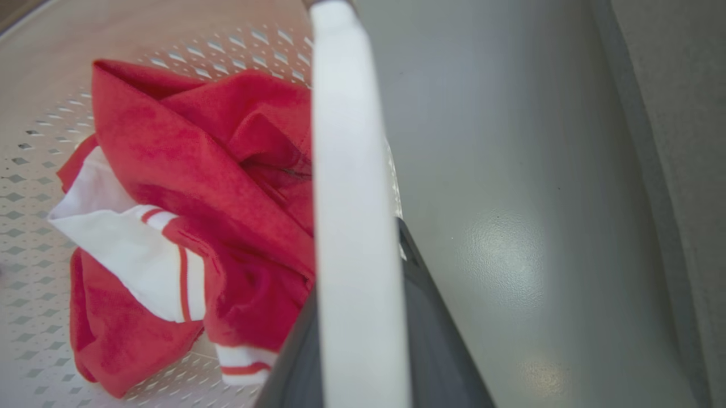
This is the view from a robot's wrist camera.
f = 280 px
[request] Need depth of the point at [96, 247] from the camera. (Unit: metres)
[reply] 0.139 metres
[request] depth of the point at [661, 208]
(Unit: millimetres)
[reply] 166 millimetres
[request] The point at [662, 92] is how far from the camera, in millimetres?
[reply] 155 millimetres
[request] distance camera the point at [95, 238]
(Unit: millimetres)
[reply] 138 millimetres
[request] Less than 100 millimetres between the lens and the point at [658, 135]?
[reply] No
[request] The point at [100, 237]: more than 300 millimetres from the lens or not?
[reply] No
